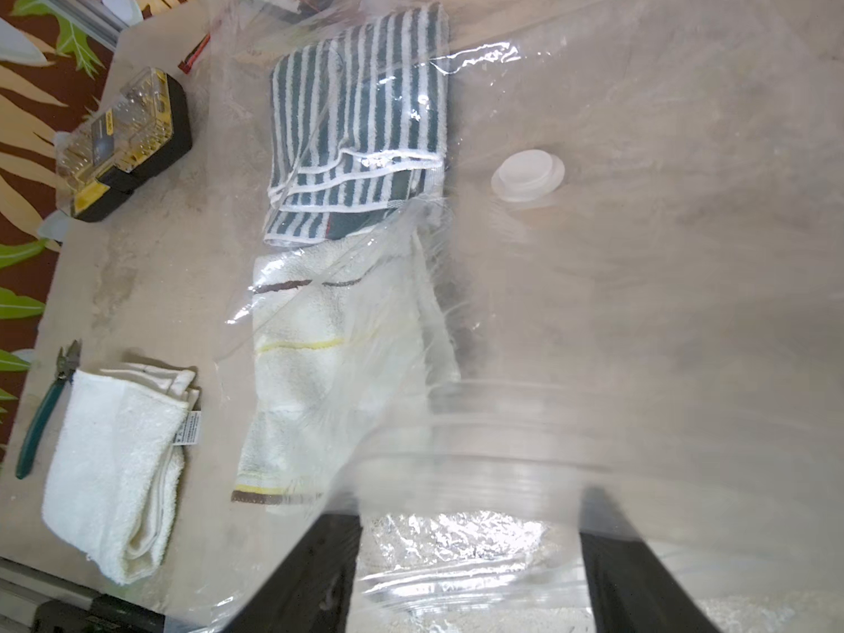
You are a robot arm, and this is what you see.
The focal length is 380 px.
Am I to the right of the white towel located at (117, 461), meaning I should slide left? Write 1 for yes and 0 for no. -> 1
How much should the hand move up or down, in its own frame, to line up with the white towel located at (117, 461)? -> down 0.202 m
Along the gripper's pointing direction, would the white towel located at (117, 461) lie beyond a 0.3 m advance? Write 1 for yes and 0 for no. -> 0
